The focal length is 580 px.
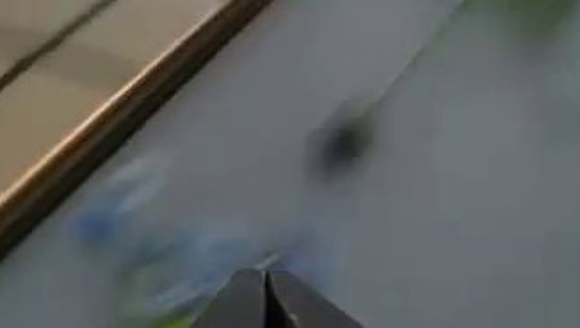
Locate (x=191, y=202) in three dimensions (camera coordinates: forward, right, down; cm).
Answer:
(37.3, -6.5, 2.5)

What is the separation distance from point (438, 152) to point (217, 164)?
0.486 feet

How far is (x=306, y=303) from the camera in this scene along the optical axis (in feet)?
0.293

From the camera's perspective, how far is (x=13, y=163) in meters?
1.557

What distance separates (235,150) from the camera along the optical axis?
40.8cm

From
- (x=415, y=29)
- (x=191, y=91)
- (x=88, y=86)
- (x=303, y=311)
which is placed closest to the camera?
(x=303, y=311)

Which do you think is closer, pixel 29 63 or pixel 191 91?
pixel 191 91

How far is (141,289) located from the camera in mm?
325

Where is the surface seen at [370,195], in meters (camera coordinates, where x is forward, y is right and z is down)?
(0.376, 0.050, 0.020)

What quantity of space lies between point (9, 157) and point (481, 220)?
151.9 centimetres

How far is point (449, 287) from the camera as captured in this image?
1.070ft

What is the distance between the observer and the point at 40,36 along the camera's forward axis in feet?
6.590

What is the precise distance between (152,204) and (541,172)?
24.9cm

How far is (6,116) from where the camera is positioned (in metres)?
1.696

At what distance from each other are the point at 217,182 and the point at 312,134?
0.257 feet

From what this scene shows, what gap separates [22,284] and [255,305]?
0.290 m

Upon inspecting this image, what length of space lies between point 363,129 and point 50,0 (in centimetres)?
211.5

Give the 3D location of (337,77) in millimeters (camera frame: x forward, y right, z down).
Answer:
(465, 35, -67)

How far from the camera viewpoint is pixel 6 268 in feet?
1.098

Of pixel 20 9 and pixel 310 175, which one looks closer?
pixel 310 175

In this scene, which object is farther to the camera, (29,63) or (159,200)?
(29,63)

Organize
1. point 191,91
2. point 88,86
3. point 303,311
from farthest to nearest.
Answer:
point 88,86 > point 191,91 > point 303,311

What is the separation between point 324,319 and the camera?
8.3cm
